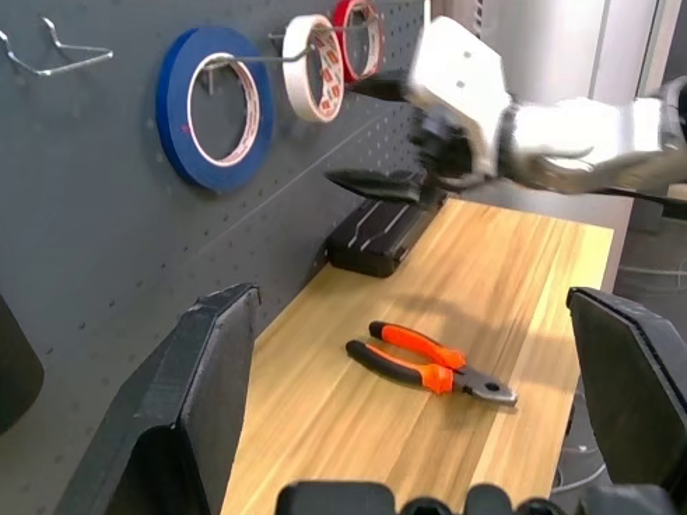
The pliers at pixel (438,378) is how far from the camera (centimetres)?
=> It's 45.0 cm away.
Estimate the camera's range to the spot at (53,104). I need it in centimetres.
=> I'd estimate 31.3 cm.
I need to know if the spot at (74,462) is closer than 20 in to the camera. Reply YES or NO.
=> YES
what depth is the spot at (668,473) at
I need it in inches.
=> Its depth is about 3.1 in.
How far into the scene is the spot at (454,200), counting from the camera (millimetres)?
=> Around 742 mm.
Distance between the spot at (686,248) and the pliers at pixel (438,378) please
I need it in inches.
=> About 59.7 in.
